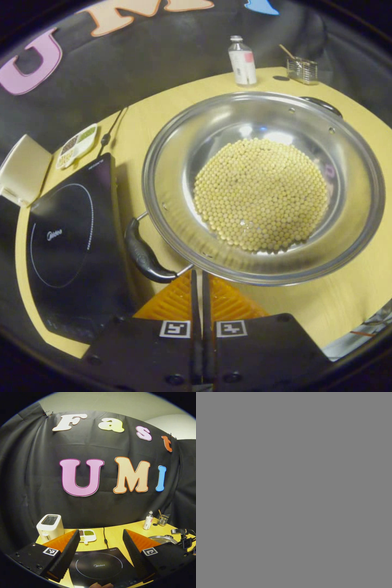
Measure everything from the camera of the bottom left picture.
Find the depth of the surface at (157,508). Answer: Looks like 0.741 meters.
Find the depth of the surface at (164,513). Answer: Looks like 0.817 meters.
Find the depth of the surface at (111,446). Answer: Looks like 0.551 meters.
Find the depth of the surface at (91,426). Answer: Looks like 0.507 meters.
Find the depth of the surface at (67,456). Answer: Looks like 0.528 meters.
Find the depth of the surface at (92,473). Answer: Looks like 0.564 meters.
